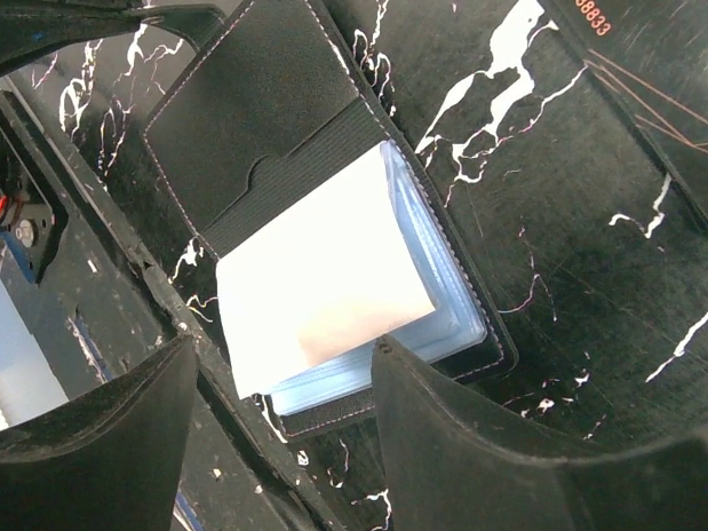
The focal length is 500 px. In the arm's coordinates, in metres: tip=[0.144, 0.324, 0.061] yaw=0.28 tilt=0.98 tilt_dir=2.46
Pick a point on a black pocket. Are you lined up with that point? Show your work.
Black pocket: pixel (262, 126)
Spot straight below the gripper: (335, 327)
Error right in the picture: about -0.045 m
Error up in the picture: about 0.073 m
Picture right, in the arm's axes = (cos(yaw), sin(yaw)) = (cos(0.28), sin(0.28)) = (0.961, 0.276)
Picture up, in the arm's axes = (-sin(yaw), cos(yaw)) = (-0.276, 0.961)
Move = error right * picture right + error up * picture up = -0.045 * (0.961, 0.276) + 0.073 * (-0.276, 0.961) = (-0.063, 0.058) m
Target = tip + move = (0.144, 0.324) + (-0.063, 0.058) = (0.081, 0.382) m
Distance to move = sqrt((-0.063)^2 + 0.058^2) = 0.086 m
Lined up (within 0.02 m)? 0.086 >= 0.02, so no
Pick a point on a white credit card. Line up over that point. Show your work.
White credit card: pixel (329, 263)
Spot straight below the gripper: (335, 327)
Error right in the picture: about -0.004 m
Error up in the picture: about 0.021 m
Picture right, in the arm's axes = (cos(yaw), sin(yaw)) = (cos(0.28), sin(0.28)) = (0.961, 0.276)
Picture up, in the arm's axes = (-sin(yaw), cos(yaw)) = (-0.276, 0.961)
Move = error right * picture right + error up * picture up = -0.004 * (0.961, 0.276) + 0.021 * (-0.276, 0.961) = (-0.010, 0.019) m
Target = tip + move = (0.144, 0.324) + (-0.010, 0.019) = (0.134, 0.343) m
Distance to move = sqrt((-0.010)^2 + 0.019^2) = 0.021 m
Lined up already (within 0.02 m)? 0.021 >= 0.02, so no
